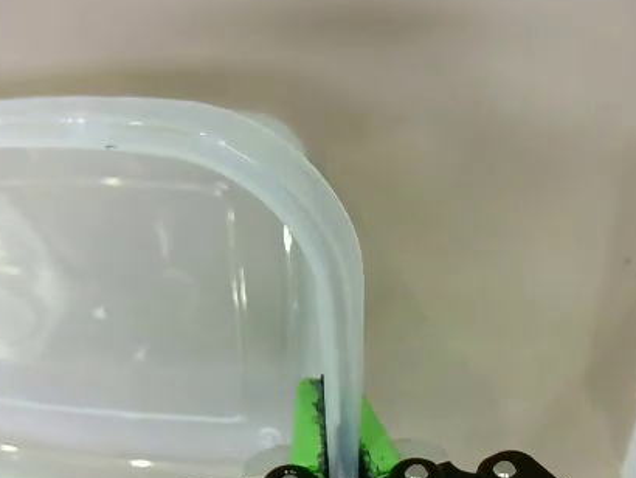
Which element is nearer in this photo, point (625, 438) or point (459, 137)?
point (459, 137)

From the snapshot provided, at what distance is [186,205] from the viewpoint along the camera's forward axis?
0.20m

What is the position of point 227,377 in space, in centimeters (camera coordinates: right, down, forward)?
(-3.9, 5.9, 23.5)

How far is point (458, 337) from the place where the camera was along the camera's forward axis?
219 mm

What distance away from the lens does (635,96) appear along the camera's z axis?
17.6 cm

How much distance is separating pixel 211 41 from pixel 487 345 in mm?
157

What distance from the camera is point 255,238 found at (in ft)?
0.68

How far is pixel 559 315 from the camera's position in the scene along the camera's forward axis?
0.693ft

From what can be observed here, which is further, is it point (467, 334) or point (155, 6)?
point (467, 334)

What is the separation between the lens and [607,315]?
20.9cm

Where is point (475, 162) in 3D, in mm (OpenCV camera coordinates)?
(55, -27, 191)

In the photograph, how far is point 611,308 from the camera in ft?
0.68

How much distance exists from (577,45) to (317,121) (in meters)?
0.10

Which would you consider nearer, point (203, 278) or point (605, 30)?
point (605, 30)

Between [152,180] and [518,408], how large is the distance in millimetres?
180

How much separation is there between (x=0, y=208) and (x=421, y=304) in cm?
17.7

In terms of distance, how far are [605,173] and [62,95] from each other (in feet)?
0.66

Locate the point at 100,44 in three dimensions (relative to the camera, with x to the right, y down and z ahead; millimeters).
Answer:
(-78, -71, 185)

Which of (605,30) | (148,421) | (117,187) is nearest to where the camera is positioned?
(605,30)

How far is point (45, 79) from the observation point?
0.19 meters

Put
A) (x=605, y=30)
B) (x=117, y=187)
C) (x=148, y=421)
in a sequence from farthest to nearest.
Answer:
(x=148, y=421) > (x=117, y=187) > (x=605, y=30)

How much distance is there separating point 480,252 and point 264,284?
83 mm

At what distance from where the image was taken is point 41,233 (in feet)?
0.70
